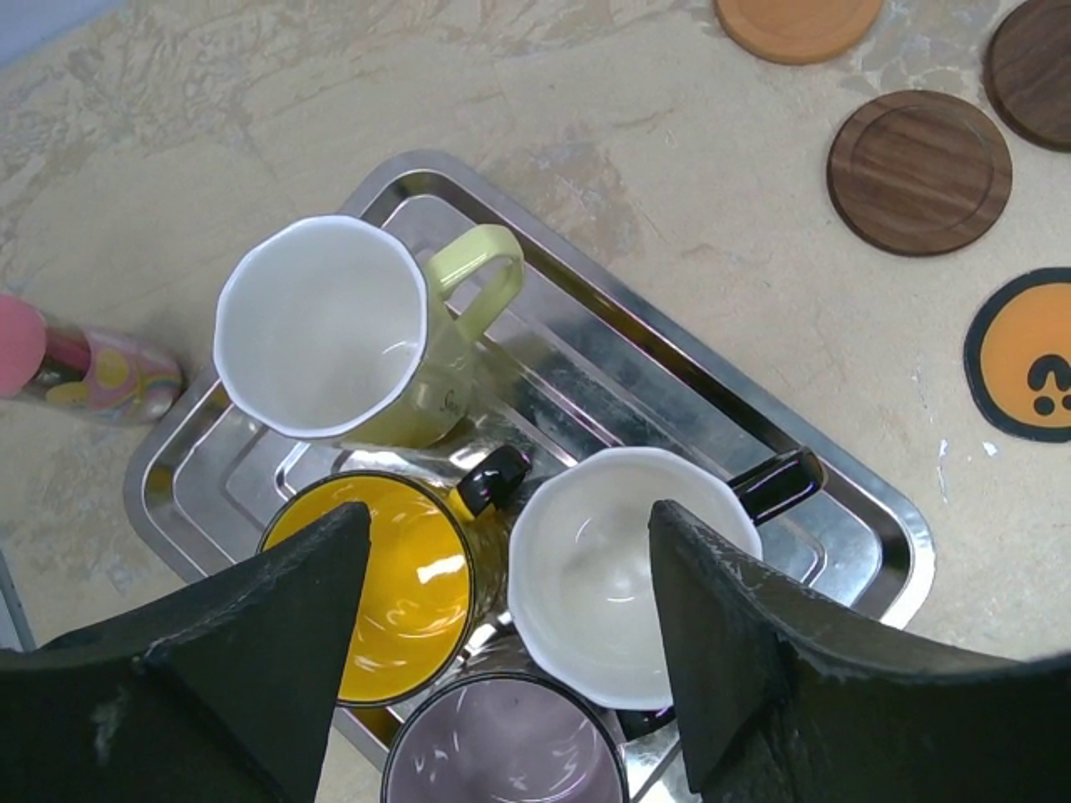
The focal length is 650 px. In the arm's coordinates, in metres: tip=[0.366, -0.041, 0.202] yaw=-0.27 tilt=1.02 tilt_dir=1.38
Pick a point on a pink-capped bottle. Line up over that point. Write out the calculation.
Pink-capped bottle: pixel (76, 365)
Spot straight below the gripper: (542, 520)
Offset right in the image ≈ -0.208 m
Offset up in the image ≈ 0.067 m
Image right, in the arm's axes = (cos(yaw), sin(yaw)) = (cos(-0.27), sin(-0.27)) = (0.964, -0.267)
Image up, in the arm's axes = (-sin(yaw), cos(yaw)) = (0.267, 0.964)
Move = offset right × image right + offset up × image up = -0.208 × (0.964, -0.267) + 0.067 × (0.267, 0.964) = (-0.183, 0.120) m
Target = tip + move = (0.366, -0.041) + (-0.183, 0.120) = (0.183, 0.079) m
Length of the move = √((-0.183)² + 0.120²) = 0.219 m
Already lined up (within 0.02 m)? 0.219 ≥ 0.02, so no
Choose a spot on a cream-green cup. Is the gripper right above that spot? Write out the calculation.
Cream-green cup: pixel (318, 343)
Spot straight below the gripper: (542, 520)
Offset right in the image ≈ -0.106 m
Offset up in the image ≈ 0.079 m
Image right, in the arm's axes = (cos(yaw), sin(yaw)) = (cos(-0.27), sin(-0.27)) = (0.964, -0.267)
Image up, in the arm's axes = (-sin(yaw), cos(yaw)) = (0.267, 0.964)
Move = offset right × image right + offset up × image up = -0.106 × (0.964, -0.267) + 0.079 × (0.267, 0.964) = (-0.081, 0.104) m
Target = tip + move = (0.366, -0.041) + (-0.081, 0.104) = (0.285, 0.063) m
Length of the move = √((-0.081)² + 0.104²) = 0.132 m
Lined up (within 0.02 m)? 0.132 ≥ 0.02, so no
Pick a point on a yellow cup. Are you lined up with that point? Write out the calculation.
Yellow cup: pixel (377, 611)
Spot straight below the gripper: (542, 520)
Offset right in the image ≈ -0.091 m
Offset up in the image ≈ -0.042 m
Image right, in the arm's axes = (cos(yaw), sin(yaw)) = (cos(-0.27), sin(-0.27)) = (0.964, -0.267)
Image up, in the arm's axes = (-sin(yaw), cos(yaw)) = (0.267, 0.964)
Move = offset right × image right + offset up × image up = -0.091 × (0.964, -0.267) + (-0.042) × (0.267, 0.964) = (-0.099, -0.016) m
Target = tip + move = (0.366, -0.041) + (-0.099, -0.016) = (0.267, -0.057) m
Length of the move = √((-0.099)² + (-0.016)²) = 0.100 m
Lined up (within 0.02 m)? 0.100 ≥ 0.02, so no
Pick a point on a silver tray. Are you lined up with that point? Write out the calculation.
Silver tray: pixel (670, 377)
Spot straight below the gripper: (542, 520)
Offset right in the image ≈ 0.053 m
Offset up in the image ≈ 0.074 m
Image right, in the arm's axes = (cos(yaw), sin(yaw)) = (cos(-0.27), sin(-0.27)) = (0.964, -0.267)
Image up, in the arm's axes = (-sin(yaw), cos(yaw)) = (0.267, 0.964)
Move = offset right × image right + offset up × image up = 0.053 × (0.964, -0.267) + 0.074 × (0.267, 0.964) = (0.071, 0.057) m
Target = tip + move = (0.366, -0.041) + (0.071, 0.057) = (0.437, 0.016) m
Length of the move = √(0.071² + 0.057²) = 0.091 m
Lined up (within 0.02 m)? 0.091 ≥ 0.02, so no
